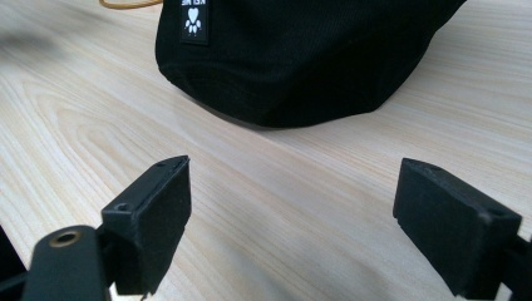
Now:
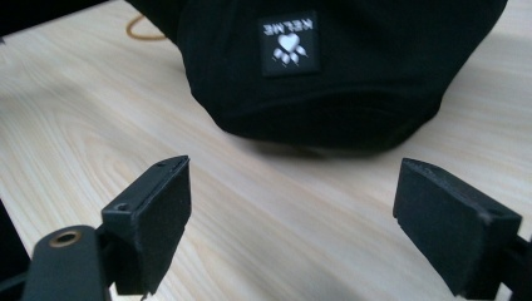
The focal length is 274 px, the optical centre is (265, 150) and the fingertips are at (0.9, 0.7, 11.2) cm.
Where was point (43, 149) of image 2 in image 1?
[11, 121]
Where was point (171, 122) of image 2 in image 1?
[147, 90]
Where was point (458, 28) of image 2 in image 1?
out of view
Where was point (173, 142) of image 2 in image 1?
[149, 109]
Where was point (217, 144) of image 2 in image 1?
[196, 111]
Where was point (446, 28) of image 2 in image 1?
out of view
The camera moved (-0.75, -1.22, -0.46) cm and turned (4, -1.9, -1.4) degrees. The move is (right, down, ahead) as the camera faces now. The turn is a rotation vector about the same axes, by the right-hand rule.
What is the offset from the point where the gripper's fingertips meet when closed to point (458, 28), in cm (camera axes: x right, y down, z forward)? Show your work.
Same point in image 1: out of view, so can't triangulate
Estimated depth ≈ 14.0 cm
Right of the camera ≈ 10.0 cm
Down from the camera ≈ -6.3 cm
Offset = (right, down, depth) − fingertips = (10.0, -6.3, 14.0) − (0.9, 0.7, 11.2) = (9.1, -7.0, 2.8) cm
Between the fingers? no
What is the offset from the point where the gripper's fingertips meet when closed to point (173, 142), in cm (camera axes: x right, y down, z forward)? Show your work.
Same point in image 1: (149, 109)
Lens distortion: small
Without the rotation = (149, 109) rotated by (-4, 1.9, 1.4) degrees = (161, 126)
Shift in y = 126 − 142 = -16 px
Pixels from centre = 126 − 150 = -24 px
Depth = (focal length × move down − pixels from centre × move ahead) / shift = (274 × (-1.22) − (-24) × (-0.46)) / (-16) = (-334.28 − 11.04) / (-16) = -345.32 / (-16) = 21.6 cm
Right of the camera = (x − centre x) × depth / focal length = (173 − 265) × 21.6 / 274 = -7.3 cm
Down from the camera = (y − centre y) × depth / focal length = (142 − 150) × 21.6 / 274 = -0.6 cm
Offset = (right, down, depth) − fingertips = (-7.3, -0.6, 21.6) − (0.9, 0.7, 11.2) = (-8.2, -1.3, 10.4) cm
Between the fingers? no
